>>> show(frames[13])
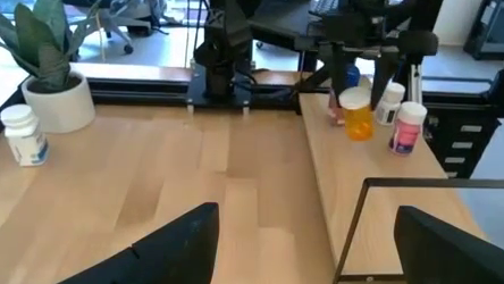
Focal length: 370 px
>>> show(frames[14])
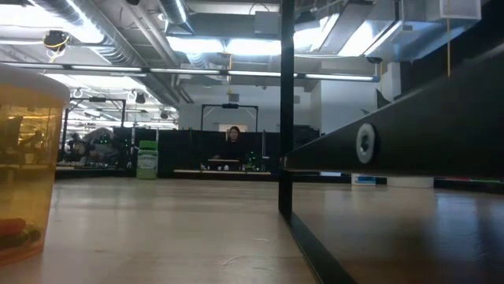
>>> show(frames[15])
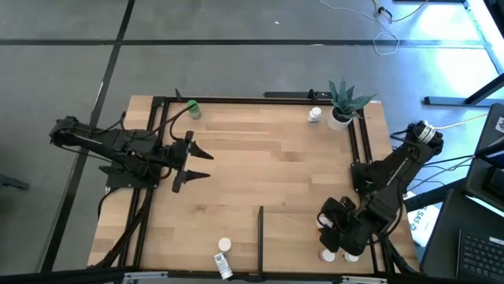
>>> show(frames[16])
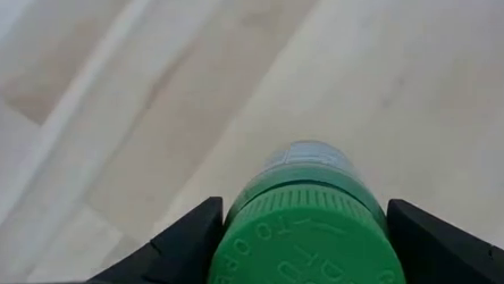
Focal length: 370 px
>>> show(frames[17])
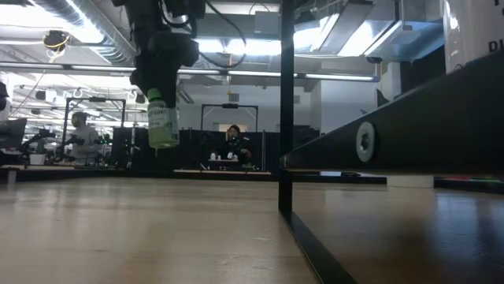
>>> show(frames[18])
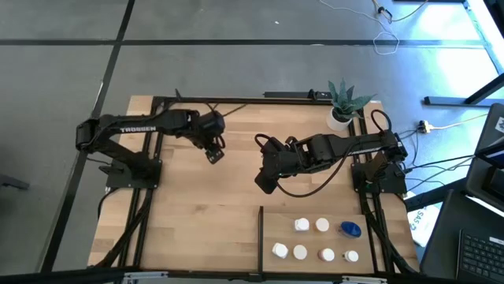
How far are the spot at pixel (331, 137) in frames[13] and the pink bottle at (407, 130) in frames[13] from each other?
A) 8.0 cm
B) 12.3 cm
B)
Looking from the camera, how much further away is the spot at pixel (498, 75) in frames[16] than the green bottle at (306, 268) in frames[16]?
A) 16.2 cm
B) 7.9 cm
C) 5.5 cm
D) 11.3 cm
A)
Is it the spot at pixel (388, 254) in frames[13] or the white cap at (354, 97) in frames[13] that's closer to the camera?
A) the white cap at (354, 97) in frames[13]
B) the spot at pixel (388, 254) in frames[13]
B)
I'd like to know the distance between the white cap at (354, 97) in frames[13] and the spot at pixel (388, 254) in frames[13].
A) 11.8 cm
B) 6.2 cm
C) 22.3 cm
C)
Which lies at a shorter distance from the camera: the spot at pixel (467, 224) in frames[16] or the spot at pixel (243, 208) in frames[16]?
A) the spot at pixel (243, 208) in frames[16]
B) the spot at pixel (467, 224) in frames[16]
A)
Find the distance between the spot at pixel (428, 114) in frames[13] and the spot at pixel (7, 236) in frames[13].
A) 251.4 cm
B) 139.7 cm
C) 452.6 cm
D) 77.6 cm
D)
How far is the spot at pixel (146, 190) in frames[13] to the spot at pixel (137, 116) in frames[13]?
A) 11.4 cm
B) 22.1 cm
B)
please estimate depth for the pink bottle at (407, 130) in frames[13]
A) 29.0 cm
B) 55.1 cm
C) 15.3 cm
B)
